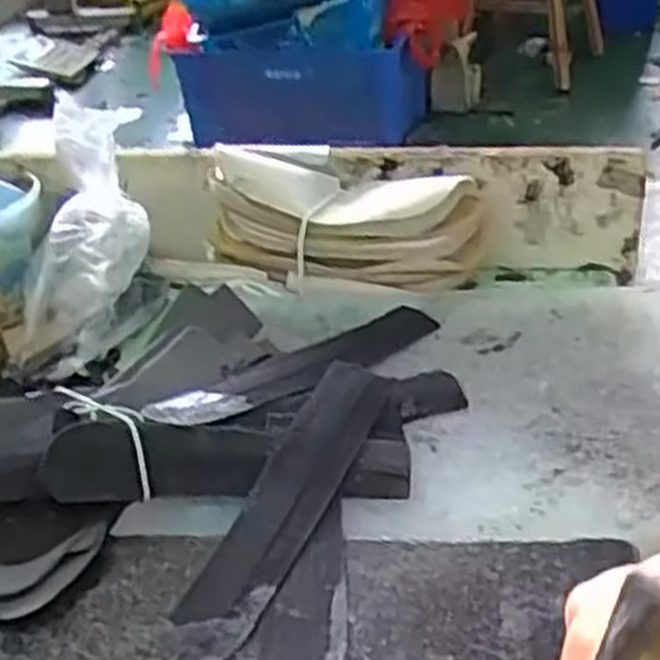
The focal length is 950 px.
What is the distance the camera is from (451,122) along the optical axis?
2.61m

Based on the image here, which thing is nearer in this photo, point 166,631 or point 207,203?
point 166,631

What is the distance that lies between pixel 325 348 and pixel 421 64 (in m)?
2.04

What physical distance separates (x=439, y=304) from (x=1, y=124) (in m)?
2.51

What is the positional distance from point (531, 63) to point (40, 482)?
2622 mm

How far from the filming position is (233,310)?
537 mm

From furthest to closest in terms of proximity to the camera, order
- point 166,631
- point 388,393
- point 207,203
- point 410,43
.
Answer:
point 410,43 > point 207,203 > point 388,393 > point 166,631

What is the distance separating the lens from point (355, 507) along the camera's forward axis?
0.43m

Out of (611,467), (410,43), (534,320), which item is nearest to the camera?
(611,467)

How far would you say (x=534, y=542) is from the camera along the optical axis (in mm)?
400

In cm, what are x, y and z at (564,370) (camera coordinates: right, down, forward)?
(12.4, 2.2, 49.9)

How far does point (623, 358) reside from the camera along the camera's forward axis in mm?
505

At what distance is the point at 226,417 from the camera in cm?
45.9

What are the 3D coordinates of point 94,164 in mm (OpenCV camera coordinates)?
(-133, -94, 548)

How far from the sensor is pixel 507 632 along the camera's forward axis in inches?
14.35

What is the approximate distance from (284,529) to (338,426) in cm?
6.7

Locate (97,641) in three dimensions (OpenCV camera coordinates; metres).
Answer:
(-0.092, 0.124, 0.383)

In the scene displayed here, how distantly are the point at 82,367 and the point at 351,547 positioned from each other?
230mm

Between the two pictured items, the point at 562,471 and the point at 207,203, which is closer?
the point at 562,471

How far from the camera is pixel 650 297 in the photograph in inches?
21.55

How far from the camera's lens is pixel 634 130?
2.75 m

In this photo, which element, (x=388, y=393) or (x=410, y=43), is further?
(x=410, y=43)

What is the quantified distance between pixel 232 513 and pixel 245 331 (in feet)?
0.42
